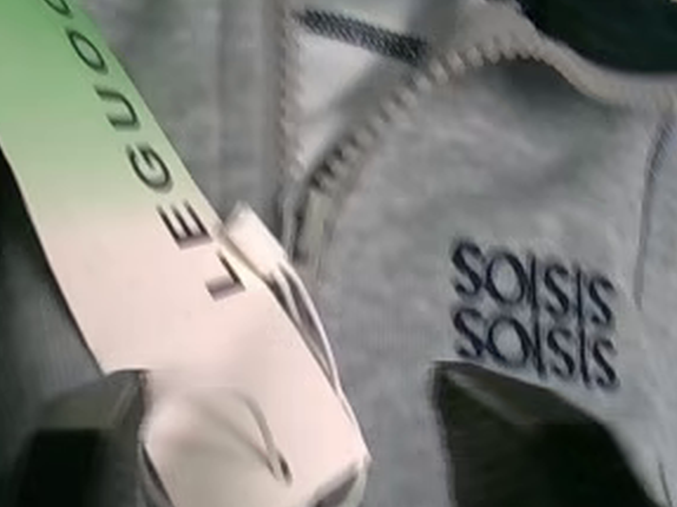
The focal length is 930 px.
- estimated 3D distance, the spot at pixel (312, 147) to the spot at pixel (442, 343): 4.4 centimeters
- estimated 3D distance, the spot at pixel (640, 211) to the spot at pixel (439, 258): 7.2 centimeters
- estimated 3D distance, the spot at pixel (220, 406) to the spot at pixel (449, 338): 6.4 centimeters
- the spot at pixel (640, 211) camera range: 23.5 centimeters
